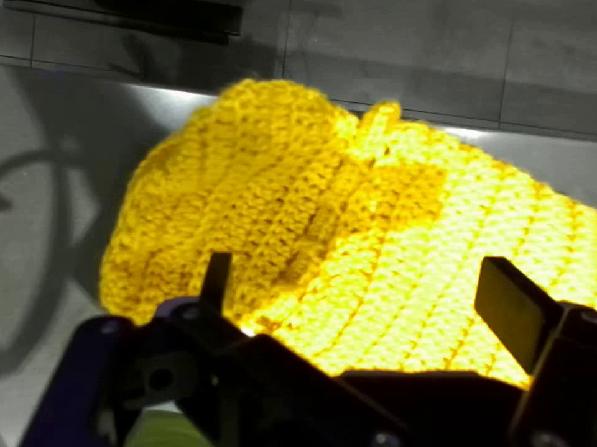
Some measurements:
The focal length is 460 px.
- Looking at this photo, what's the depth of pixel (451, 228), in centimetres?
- 20.1 cm.
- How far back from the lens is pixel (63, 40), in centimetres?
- 105.2 cm.
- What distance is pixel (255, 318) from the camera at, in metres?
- 0.178 m.
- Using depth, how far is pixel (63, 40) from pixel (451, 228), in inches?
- 44.9 in.
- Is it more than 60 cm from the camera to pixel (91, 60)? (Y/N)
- Y.
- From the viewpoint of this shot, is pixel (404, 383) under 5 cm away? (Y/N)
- N.
